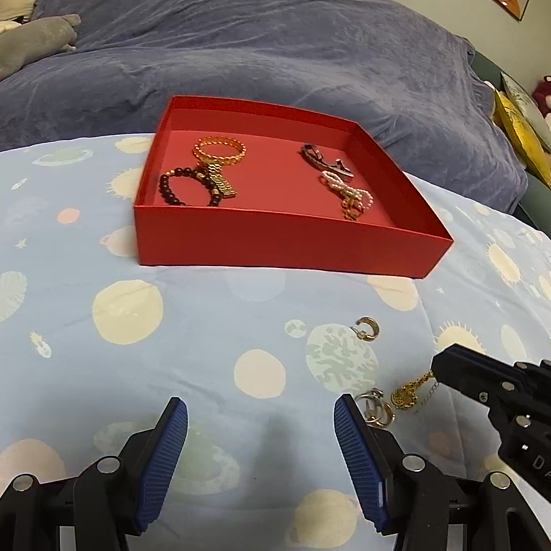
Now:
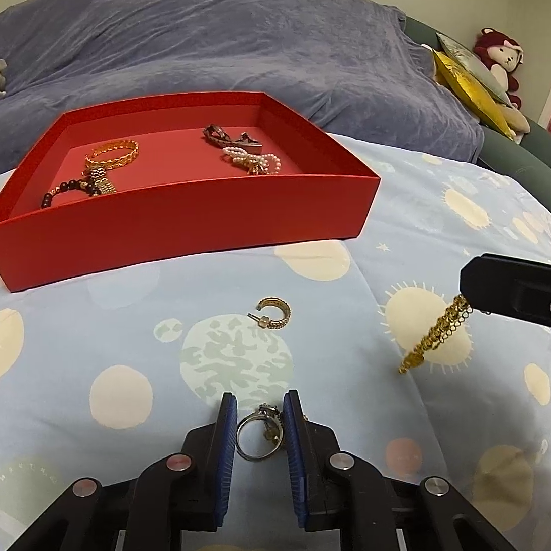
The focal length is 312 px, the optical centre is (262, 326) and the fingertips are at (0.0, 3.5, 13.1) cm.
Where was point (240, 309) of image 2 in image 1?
[344, 321]
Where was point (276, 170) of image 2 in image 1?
[368, 206]
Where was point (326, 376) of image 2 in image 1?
[399, 381]
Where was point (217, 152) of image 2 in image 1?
[314, 172]
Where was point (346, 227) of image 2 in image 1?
[418, 271]
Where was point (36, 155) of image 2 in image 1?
[159, 136]
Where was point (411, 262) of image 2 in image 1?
[458, 306]
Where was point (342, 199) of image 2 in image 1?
[424, 251]
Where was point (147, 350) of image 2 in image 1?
[280, 340]
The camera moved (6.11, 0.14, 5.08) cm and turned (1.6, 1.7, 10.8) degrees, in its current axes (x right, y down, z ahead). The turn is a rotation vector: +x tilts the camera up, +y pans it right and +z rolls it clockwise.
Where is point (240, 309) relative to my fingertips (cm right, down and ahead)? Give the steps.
Same point in image 1: (344, 321)
Lens distortion: small
Without the rotation = (344, 321) rotated by (-1.6, -1.7, -10.8) degrees = (333, 315)
Disparity in x = 333 - 240 = 93 px
Pixels from centre = 333 - 262 = 71 px
Depth = (focal length * move right - pixels from centre * move ahead) / disparity = (312 * 6.11 - 71 * 5.08) / 93 = (1906.32 - 360.68) / 93 = 1545.64 / 93 = 16.6 cm
Right of the camera = (x - centre x) * depth / focal length = (240 - 262) * 16.6 / 312 = -1.2 cm
Down from the camera = (y - centre y) * depth / focal length = (309 - 326) * 16.6 / 312 = -0.9 cm
From the fingertips = (right, down, depth) - fingertips = (-1.2, -0.9, 16.6) - (0.0, 3.5, 13.1) = (-1.2, -4.4, 3.5) cm
Is that point where the fingertips would close? no
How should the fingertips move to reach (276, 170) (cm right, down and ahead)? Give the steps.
Same point in image 1: (368, 206)
Lens distortion: too large to triangulate
Depth ≈ 23.8 cm
Right of the camera ≈ 1.2 cm
Down from the camera ≈ -13.1 cm
From the fingertips = (right, down, depth) - fingertips = (1.2, -13.1, 23.8) - (0.0, 3.5, 13.1) = (1.2, -16.6, 10.7) cm
Is that point where the fingertips would close? no
